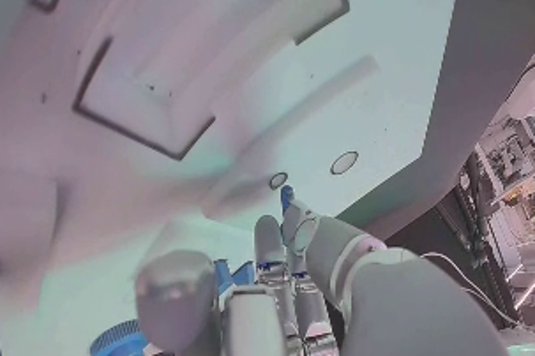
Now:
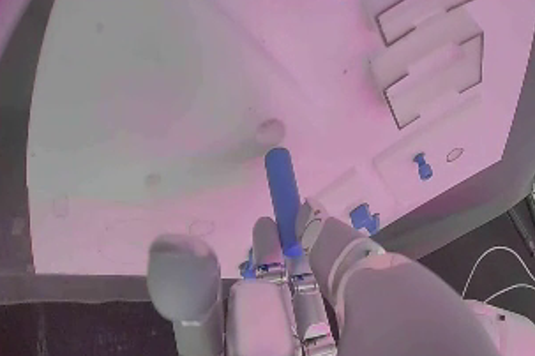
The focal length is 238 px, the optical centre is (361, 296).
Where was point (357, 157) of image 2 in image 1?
[168, 213]
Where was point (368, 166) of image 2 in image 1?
[196, 218]
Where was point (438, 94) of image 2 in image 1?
[251, 60]
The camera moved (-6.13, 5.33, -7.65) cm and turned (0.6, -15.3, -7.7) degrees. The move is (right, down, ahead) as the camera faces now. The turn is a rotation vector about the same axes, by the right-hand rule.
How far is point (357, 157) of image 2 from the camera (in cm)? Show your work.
In image 1: (168, 213)
Lens distortion: too large to triangulate
Depth by eye ≈ 19.4 cm
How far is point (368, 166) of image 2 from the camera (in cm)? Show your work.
In image 1: (196, 218)
Lens distortion: too large to triangulate
Depth by eye ≈ 21.0 cm
